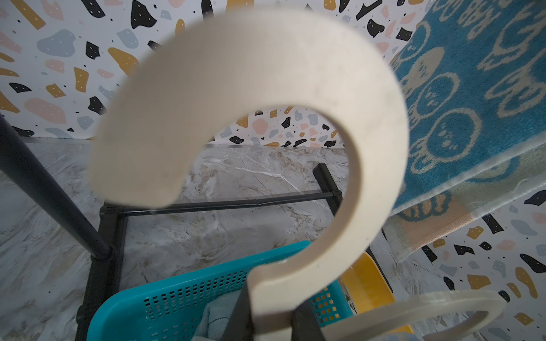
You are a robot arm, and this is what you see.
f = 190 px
point 199,327 or point 468,146 farther away	Point 199,327
point 194,170 depth from viewpoint	0.51 m
distance between point 468,146 and point 194,170	0.51 m
point 387,74 or point 258,167 in front	Point 387,74
point 259,167 depth	0.60 m
point 258,167 / point 387,74 distance	0.56 m
point 133,265 depth estimate	0.35 m
